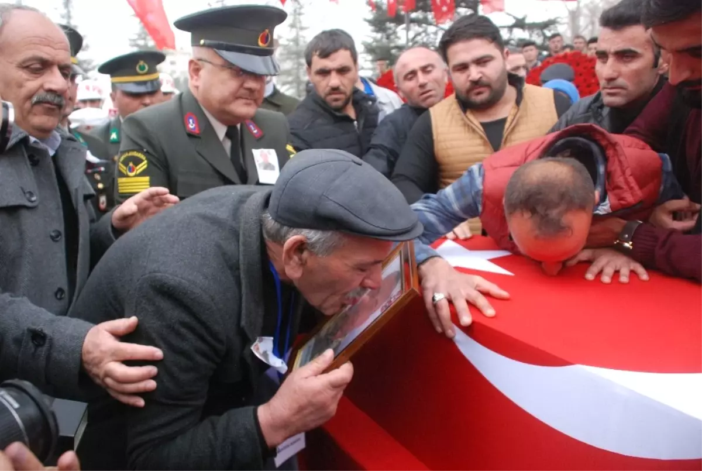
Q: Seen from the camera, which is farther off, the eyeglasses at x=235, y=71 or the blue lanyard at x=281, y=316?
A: the eyeglasses
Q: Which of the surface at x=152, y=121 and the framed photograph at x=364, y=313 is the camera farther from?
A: the surface at x=152, y=121
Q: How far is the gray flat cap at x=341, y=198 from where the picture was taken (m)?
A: 1.48m
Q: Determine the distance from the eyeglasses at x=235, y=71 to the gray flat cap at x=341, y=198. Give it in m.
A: 0.89m
